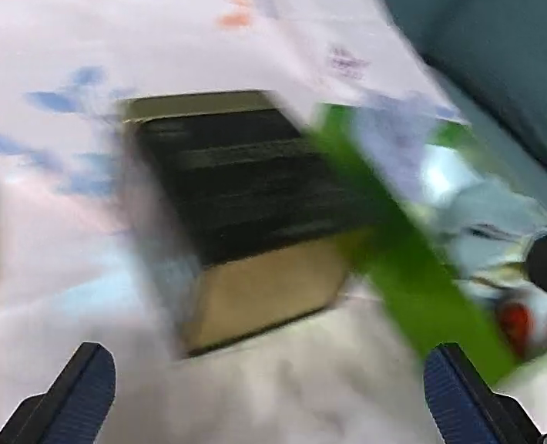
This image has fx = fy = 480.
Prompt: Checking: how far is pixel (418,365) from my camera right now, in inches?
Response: That's 12.5in.

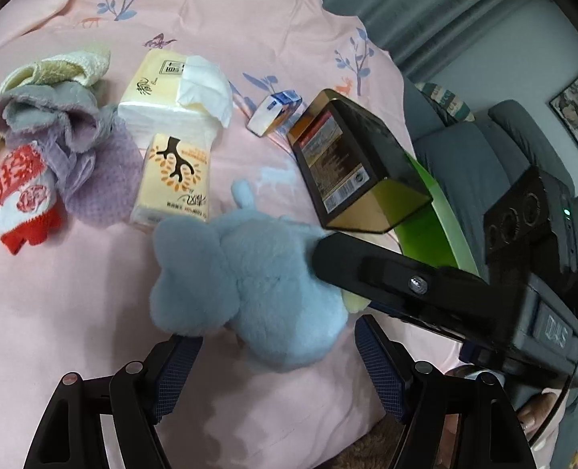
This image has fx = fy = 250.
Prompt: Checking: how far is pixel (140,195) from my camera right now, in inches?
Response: That's 5.2in.

